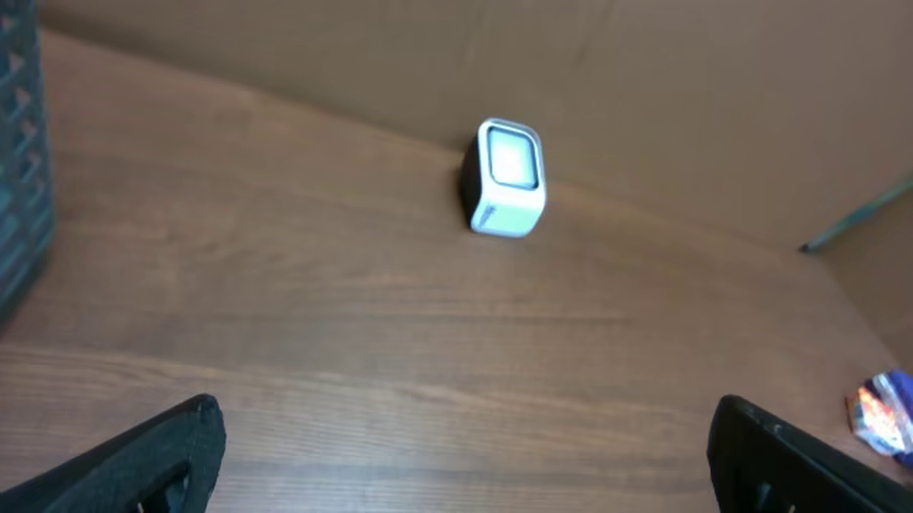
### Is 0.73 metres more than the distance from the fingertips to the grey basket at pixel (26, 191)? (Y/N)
Y

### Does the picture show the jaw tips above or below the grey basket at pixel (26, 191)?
below

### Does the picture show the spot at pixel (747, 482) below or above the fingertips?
below

